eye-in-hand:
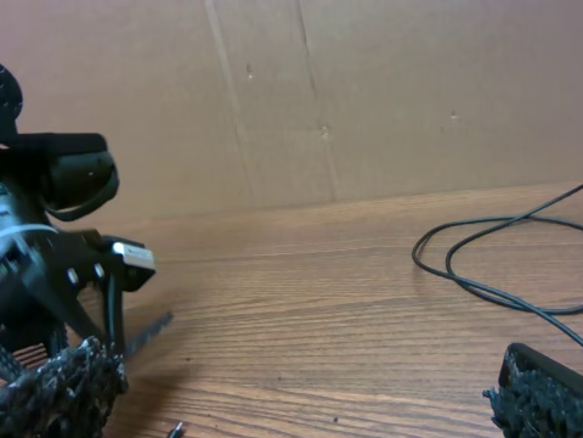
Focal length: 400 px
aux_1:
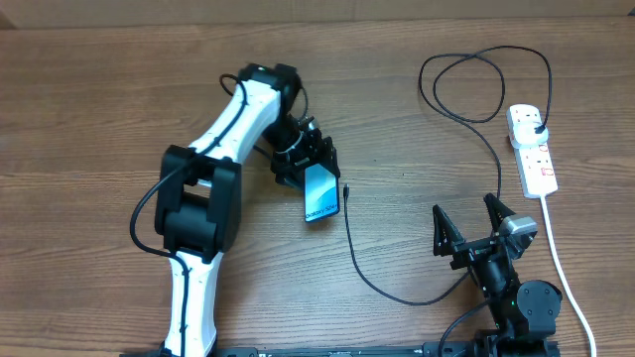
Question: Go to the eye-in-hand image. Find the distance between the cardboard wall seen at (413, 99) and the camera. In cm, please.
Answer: 54.6

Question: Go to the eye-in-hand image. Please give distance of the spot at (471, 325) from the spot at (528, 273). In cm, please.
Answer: 9.6

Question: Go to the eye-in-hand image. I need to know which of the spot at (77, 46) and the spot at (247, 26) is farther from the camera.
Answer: spot at (77, 46)

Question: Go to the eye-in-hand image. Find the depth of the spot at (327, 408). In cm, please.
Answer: 29.8

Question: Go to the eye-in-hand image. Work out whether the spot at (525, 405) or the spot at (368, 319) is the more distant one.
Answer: spot at (368, 319)

